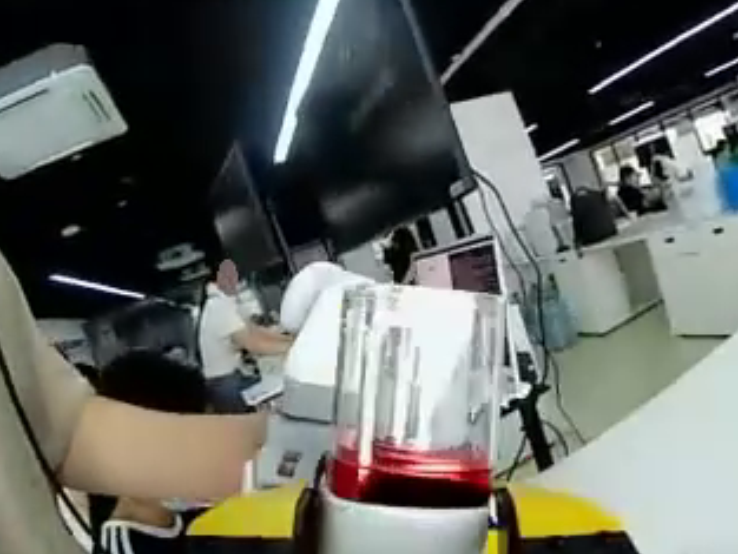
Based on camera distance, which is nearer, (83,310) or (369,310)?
(369,310)

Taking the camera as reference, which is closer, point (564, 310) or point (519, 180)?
point (564, 310)

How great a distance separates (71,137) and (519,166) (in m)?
3.967

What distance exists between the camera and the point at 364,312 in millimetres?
101

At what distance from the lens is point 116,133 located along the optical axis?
2.849 meters

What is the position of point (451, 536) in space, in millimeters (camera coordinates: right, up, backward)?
(16, -53, -90)

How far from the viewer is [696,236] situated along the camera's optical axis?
7.909ft

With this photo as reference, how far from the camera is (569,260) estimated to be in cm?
368.1

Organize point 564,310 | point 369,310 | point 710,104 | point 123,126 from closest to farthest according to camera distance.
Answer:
1. point 369,310
2. point 123,126
3. point 564,310
4. point 710,104

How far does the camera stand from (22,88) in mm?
1896

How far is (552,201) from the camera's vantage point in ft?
12.908

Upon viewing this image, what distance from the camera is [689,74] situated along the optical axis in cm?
444.1

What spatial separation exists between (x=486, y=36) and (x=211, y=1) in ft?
7.691

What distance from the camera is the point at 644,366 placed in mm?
2603

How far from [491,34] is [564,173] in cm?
226.0

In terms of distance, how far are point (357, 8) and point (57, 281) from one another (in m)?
5.085

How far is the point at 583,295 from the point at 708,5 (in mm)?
3133

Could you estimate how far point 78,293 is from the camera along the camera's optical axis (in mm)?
4554

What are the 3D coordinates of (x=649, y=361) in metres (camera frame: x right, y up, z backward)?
(1.681, -0.523, -2.624)

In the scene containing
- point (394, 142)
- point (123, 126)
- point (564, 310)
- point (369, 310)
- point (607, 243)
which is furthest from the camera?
point (564, 310)

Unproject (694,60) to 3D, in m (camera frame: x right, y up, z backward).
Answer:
(3.590, 2.443, -4.288)

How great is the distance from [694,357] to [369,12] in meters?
2.664

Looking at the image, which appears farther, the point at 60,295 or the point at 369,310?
the point at 60,295
